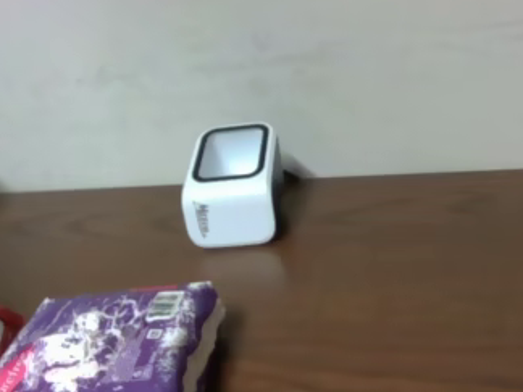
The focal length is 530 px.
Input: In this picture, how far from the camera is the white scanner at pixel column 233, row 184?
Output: The white scanner at pixel column 233, row 184 sits about 48.9 centimeters away.
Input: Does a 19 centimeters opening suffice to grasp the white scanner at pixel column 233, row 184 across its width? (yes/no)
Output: yes
